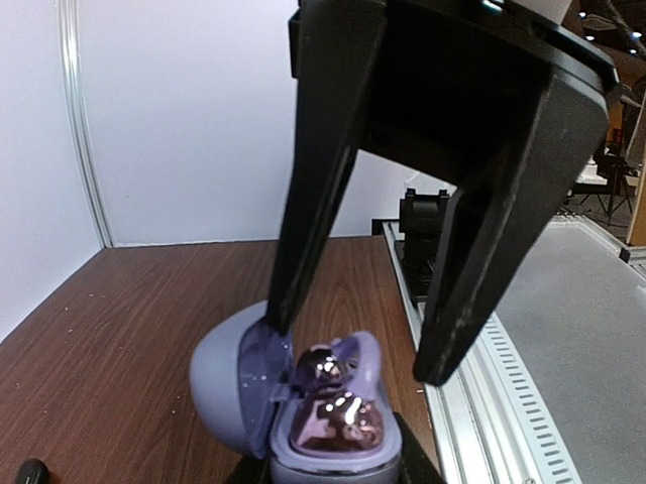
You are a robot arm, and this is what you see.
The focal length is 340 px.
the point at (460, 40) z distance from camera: 66 mm
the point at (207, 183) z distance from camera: 730 mm
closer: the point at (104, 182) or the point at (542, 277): the point at (542, 277)
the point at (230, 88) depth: 635 mm
